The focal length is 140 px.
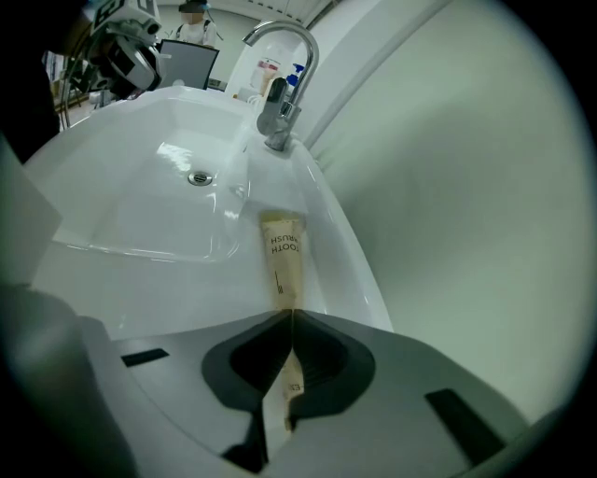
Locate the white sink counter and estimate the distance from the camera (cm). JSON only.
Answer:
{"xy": [351, 271], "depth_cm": 15.4}

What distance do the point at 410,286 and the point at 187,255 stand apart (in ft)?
1.24

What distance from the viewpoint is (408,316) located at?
0.18m

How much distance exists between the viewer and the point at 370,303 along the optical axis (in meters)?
0.13

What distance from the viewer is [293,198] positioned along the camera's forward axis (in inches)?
8.64

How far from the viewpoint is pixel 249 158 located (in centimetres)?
24.0

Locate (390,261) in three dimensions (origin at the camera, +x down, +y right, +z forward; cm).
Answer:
(4.3, 17.3, 23.4)

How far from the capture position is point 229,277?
0.12 meters

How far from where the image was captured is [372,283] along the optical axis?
0.496ft

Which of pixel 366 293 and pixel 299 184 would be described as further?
pixel 299 184

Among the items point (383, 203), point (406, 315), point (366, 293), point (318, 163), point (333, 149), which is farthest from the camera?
point (318, 163)

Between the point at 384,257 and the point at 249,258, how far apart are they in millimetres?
241

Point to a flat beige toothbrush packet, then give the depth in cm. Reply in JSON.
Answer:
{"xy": [281, 262], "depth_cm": 14.5}

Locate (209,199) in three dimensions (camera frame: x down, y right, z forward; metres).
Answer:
(-0.092, -0.205, 0.290)

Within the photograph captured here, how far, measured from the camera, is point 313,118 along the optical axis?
46.6 centimetres

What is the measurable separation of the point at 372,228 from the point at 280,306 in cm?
24.6

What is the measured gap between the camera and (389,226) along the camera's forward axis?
0.804 feet

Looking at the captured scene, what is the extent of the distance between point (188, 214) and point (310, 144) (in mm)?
524

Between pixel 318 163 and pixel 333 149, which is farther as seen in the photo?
pixel 318 163
